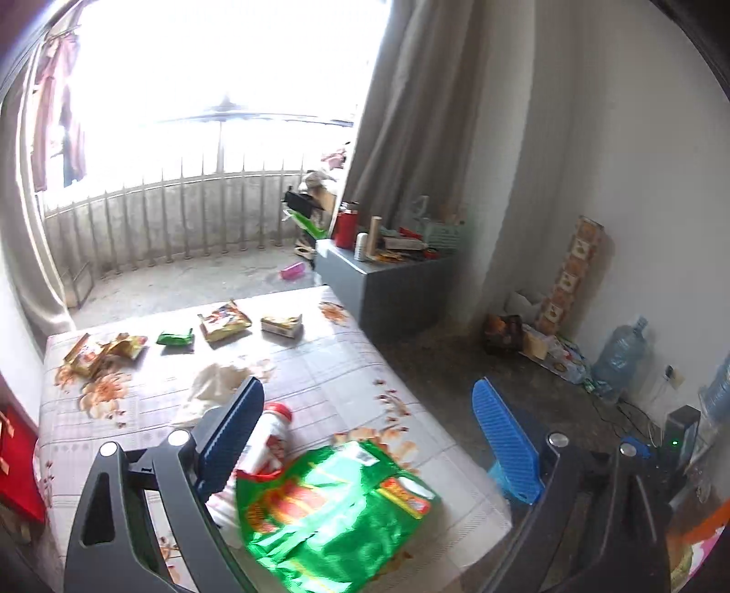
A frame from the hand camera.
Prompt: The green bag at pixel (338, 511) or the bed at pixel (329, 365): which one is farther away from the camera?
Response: I'd go with the bed.

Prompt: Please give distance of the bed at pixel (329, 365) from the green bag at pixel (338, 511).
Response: They're about 0.9 feet apart.

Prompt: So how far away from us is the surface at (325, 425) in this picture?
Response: 1.2 feet.

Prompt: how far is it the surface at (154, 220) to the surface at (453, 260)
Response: roughly 6.4 feet

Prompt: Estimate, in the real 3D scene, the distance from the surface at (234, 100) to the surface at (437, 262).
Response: I get 6.1 feet.

